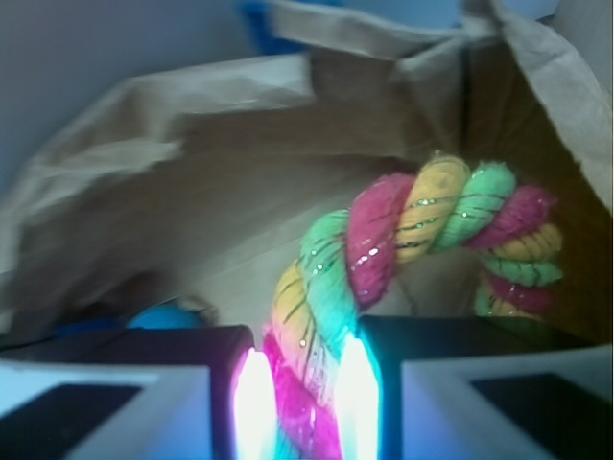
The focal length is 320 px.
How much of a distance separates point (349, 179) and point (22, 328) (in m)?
0.17

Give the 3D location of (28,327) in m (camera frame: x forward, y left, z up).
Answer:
(0.143, 0.128, -0.045)

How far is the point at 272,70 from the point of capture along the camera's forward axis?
0.250 feet

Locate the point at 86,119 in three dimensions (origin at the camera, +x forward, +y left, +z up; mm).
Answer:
(93, 63, 36)

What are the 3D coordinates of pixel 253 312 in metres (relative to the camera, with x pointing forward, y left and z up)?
(0.166, 0.020, -0.041)

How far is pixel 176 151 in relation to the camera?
0.341 ft

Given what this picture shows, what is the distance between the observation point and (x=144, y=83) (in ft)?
0.29

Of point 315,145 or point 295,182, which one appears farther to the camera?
point 295,182

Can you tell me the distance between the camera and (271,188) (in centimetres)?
16.0

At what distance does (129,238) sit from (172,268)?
0.099ft

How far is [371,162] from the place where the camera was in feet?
0.54

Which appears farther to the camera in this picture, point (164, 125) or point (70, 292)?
point (70, 292)

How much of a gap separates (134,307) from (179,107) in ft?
0.45

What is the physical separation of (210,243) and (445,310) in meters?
0.12

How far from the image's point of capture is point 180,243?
0.17 m

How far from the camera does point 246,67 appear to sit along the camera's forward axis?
0.08 m

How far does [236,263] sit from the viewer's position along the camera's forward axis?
173 mm

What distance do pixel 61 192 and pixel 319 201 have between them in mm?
113

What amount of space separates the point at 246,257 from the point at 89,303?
0.309ft

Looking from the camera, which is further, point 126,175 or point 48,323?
point 48,323

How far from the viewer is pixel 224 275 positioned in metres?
0.17
